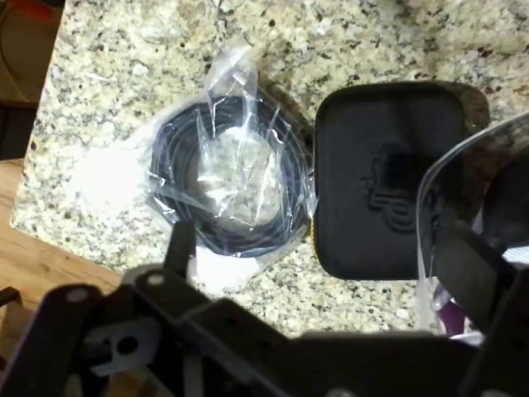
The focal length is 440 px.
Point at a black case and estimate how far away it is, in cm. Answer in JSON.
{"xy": [387, 125], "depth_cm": 28.9}
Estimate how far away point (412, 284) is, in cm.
35.8
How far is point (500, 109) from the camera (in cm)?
33.0
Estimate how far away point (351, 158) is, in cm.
29.4
